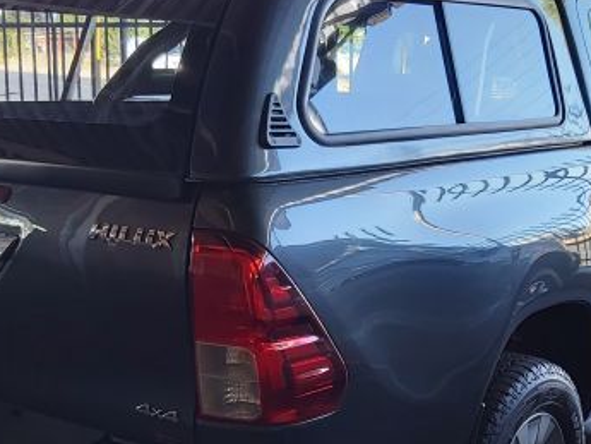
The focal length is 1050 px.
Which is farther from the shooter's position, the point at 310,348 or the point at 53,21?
the point at 53,21

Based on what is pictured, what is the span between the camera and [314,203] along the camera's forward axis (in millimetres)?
2441

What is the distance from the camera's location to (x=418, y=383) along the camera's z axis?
8.71ft

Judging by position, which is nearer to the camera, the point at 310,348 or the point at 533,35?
the point at 310,348

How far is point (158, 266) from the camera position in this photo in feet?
7.74

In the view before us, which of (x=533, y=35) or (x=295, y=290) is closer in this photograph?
(x=295, y=290)

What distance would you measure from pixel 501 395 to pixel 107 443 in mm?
1147

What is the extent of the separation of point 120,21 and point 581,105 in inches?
64.2

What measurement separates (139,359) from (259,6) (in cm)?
88

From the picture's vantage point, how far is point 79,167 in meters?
2.53

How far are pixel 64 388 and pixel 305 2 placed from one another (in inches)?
44.1

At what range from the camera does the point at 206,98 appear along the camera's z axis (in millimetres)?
2447

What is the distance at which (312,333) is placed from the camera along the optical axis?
2.37 m

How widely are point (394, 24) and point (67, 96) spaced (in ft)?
3.09

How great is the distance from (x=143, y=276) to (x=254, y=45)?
596 millimetres

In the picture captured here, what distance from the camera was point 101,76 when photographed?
3035 millimetres

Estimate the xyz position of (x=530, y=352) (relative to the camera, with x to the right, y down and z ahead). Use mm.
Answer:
(800, 443, 3525)

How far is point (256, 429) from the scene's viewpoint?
2326 millimetres

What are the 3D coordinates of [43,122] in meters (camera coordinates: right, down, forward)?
(-0.64, -0.25, 2.72)

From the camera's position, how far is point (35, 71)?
3.21 m

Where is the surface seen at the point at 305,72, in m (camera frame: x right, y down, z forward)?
(0.03, -0.36, 2.57)
